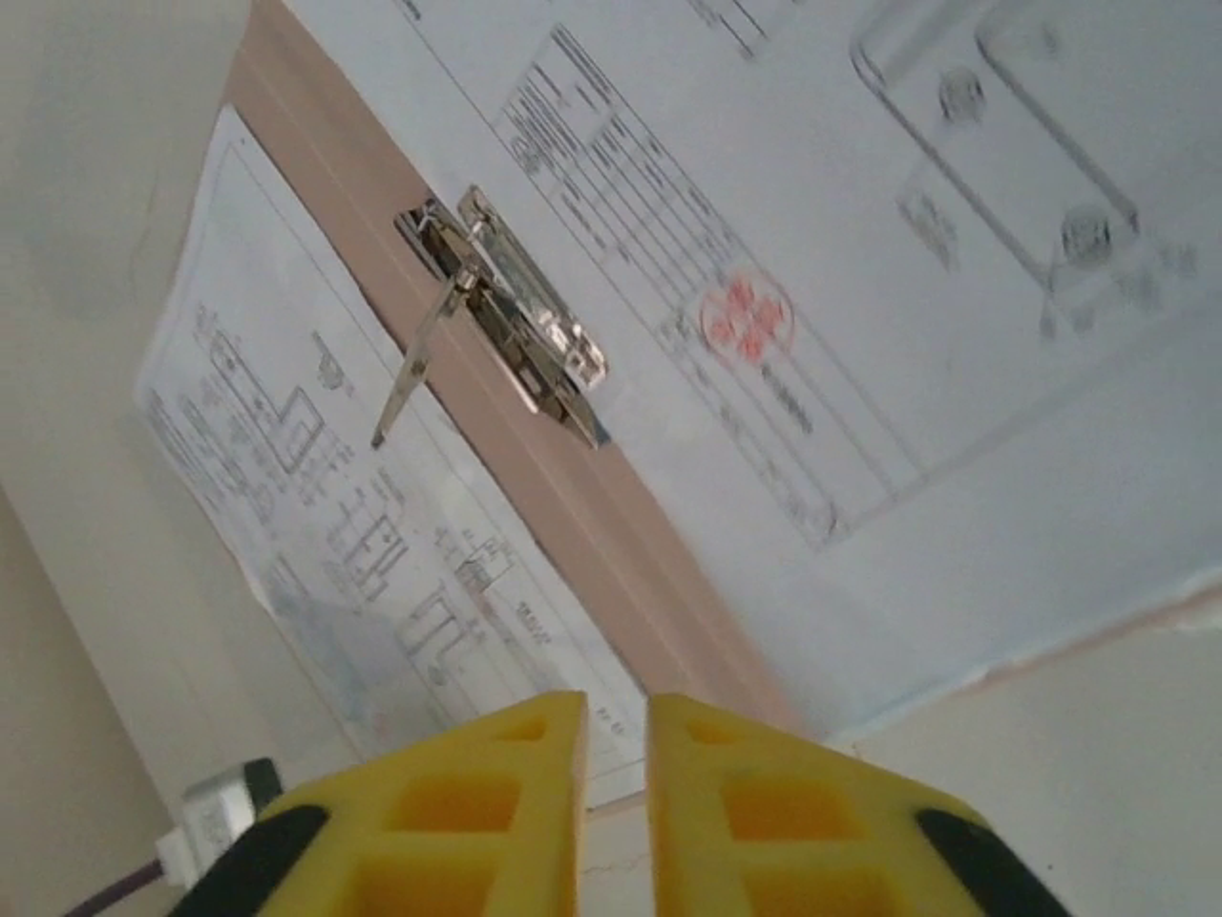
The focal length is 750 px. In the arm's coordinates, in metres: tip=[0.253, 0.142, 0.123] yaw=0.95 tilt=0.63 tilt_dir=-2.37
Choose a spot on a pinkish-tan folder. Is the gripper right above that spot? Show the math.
Pinkish-tan folder: at (583, 501)
Where the gripper would land: (887, 466)
Offset right in the image ≈ -0.092 m
Offset up in the image ≈ -0.033 m
Image right, in the arm's axes = (cos(yaw), sin(yaw)) = (cos(0.95), sin(0.95)) = (0.582, 0.813)
Image up, in the arm's axes = (-sin(yaw), cos(yaw)) = (-0.813, 0.582)
Move = offset right × image right + offset up × image up = -0.092 × (0.582, 0.813) + (-0.033) × (-0.813, 0.582) = (-0.027, -0.094) m
Target = tip + move = (0.253, 0.142) + (-0.027, -0.094) = (0.226, 0.048) m
Length of the move = √((-0.027)² + (-0.094)²) = 0.098 m
Lined up (within 0.02 m)? 0.098 ≥ 0.02, so no
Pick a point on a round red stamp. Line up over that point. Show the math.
Round red stamp: at (749, 310)
Where the gripper would land: (887, 466)
Offset right in the image ≈ -0.038 m
Offset up in the image ≈ 0.033 m
Image right, in the arm's axes = (cos(yaw), sin(yaw)) = (cos(0.95), sin(0.95)) = (0.582, 0.813)
Image up, in the arm's axes = (-sin(yaw), cos(yaw)) = (-0.813, 0.582)
Move = offset right × image right + offset up × image up = -0.038 × (0.582, 0.813) + 0.033 × (-0.813, 0.582) = (-0.049, -0.012) m
Target = tip + move = (0.253, 0.142) + (-0.049, -0.012) = (0.204, 0.130) m
Length of the move = √((-0.049)² + (-0.012)²) = 0.050 m
Lined up before moving (within 0.02 m)? 0.050 ≥ 0.02, so no
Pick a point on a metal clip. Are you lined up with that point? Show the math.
Metal clip: at (545, 352)
Where the gripper would land: (887, 466)
Offset right in the image ≈ -0.105 m
Offset up in the image ≈ 0.014 m
Image right, in the arm's axes = (cos(yaw), sin(yaw)) = (cos(0.95), sin(0.95)) = (0.582, 0.813)
Image up, in the arm's axes = (-sin(yaw), cos(yaw)) = (-0.813, 0.582)
Move = offset right × image right + offset up × image up = -0.105 × (0.582, 0.813) + 0.014 × (-0.813, 0.582) = (-0.072, -0.077) m
Target = tip + move = (0.253, 0.142) + (-0.072, -0.077) = (0.181, 0.065) m
Length of the move = √((-0.072)² + (-0.077)²) = 0.105 m
Lined up (within 0.02 m)? 0.105 ≥ 0.02, so no
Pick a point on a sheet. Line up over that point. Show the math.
Sheet: at (392, 562)
Where the gripper would land: (887, 466)
Offset right in the image ≈ -0.195 m
Offset up in the image ≈ -0.088 m
Image right, in the arm's axes = (cos(yaw), sin(yaw)) = (cos(0.95), sin(0.95)) = (0.582, 0.813)
Image up, in the arm's axes = (-sin(yaw), cos(yaw)) = (-0.813, 0.582)
Move = offset right × image right + offset up × image up = -0.195 × (0.582, 0.813) + (-0.088) × (-0.813, 0.582) = (-0.042, -0.210) m
Target = tip + move = (0.253, 0.142) + (-0.042, -0.210) = (0.211, -0.068) m
Length of the move = √((-0.042)² + (-0.210)²) = 0.214 m
Lined up before moving (within 0.02 m)? 0.214 ≥ 0.02, so no
